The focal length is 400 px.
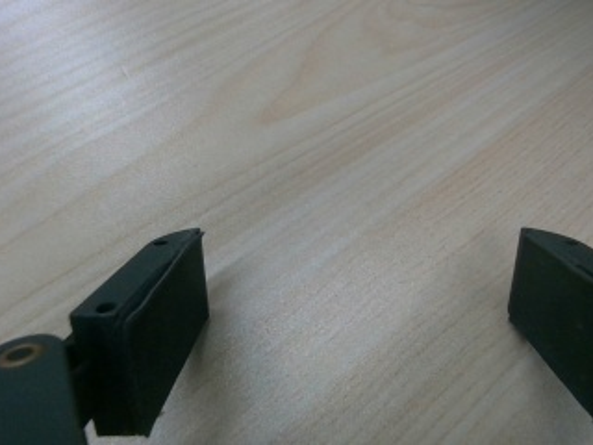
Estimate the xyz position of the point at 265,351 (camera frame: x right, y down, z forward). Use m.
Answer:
(-0.007, 0.031, 0.099)

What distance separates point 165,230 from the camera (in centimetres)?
11.7

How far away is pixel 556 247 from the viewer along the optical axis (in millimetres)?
74

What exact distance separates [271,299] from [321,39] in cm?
10.4

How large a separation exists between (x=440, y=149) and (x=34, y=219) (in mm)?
124

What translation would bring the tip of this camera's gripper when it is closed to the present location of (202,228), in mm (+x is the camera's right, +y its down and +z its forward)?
(-45, -5, 5)

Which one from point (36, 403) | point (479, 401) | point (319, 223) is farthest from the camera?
point (319, 223)

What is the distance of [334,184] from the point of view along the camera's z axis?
4.76 inches

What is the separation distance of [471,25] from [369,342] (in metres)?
0.133

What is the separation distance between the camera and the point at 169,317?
0.074m

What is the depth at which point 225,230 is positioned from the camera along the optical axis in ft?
0.379

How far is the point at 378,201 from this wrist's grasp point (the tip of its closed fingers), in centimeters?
1.5

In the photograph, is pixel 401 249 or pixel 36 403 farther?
pixel 401 249

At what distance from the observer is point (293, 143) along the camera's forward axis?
0.424ft

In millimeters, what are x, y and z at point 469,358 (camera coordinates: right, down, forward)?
(42, 33, 94)

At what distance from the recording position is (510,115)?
0.427 feet

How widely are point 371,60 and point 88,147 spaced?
10.2cm

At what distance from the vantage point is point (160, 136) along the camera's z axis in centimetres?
13.4

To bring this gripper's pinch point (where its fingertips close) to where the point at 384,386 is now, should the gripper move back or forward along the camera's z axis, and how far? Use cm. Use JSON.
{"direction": "back", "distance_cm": 1.9}

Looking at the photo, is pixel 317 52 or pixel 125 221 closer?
pixel 125 221

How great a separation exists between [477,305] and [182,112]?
110 mm

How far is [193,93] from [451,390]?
0.122m

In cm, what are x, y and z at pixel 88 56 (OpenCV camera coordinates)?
(-7.8, -6.2, 15.5)

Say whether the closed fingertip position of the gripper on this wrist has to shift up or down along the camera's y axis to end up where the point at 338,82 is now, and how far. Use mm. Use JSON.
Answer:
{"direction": "up", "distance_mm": 56}

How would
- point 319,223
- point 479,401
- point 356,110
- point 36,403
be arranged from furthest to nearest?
point 356,110, point 319,223, point 479,401, point 36,403

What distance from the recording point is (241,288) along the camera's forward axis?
0.107 metres

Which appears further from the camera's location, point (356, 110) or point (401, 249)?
point (356, 110)
